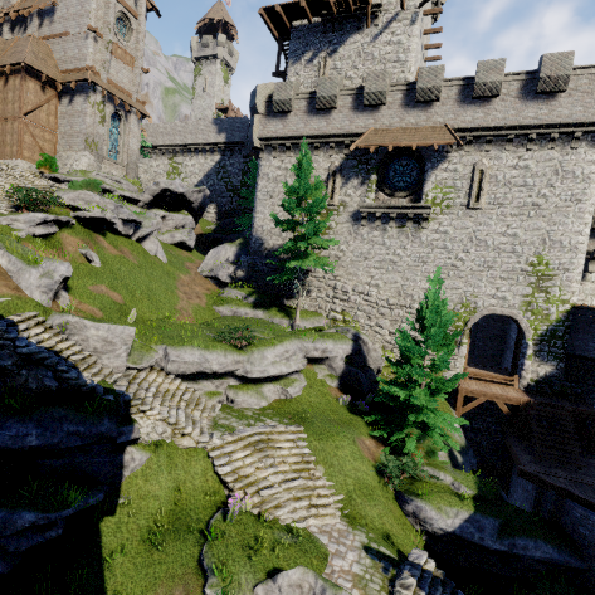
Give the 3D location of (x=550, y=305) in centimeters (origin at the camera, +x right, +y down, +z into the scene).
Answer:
(1366, 51, 2362)

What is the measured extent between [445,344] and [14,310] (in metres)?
17.0

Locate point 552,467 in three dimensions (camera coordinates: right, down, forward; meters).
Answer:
(10.77, 7.29, 18.00)

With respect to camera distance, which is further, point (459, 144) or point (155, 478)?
point (459, 144)

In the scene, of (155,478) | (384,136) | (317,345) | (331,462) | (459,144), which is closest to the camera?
(155,478)

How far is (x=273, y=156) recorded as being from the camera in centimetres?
2849

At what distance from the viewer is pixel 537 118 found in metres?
23.6

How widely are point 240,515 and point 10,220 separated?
15815 mm

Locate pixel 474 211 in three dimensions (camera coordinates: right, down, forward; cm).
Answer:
(1008, -485, 2481)

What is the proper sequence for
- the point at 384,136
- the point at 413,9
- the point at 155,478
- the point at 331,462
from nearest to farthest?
the point at 155,478, the point at 331,462, the point at 384,136, the point at 413,9

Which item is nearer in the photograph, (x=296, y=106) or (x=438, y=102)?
(x=438, y=102)

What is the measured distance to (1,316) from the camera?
486 inches

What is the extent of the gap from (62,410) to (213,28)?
3286 inches

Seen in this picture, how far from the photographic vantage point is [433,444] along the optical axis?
1703cm

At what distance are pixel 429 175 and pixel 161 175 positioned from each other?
33199mm

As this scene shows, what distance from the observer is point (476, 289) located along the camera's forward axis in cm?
2473

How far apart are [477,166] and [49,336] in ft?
77.7

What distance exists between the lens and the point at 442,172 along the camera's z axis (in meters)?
25.4

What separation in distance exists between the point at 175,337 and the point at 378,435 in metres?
9.81

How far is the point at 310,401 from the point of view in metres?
18.7

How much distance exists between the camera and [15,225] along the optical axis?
55.8ft

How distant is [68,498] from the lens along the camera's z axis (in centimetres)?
930

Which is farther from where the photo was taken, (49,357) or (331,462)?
(331,462)
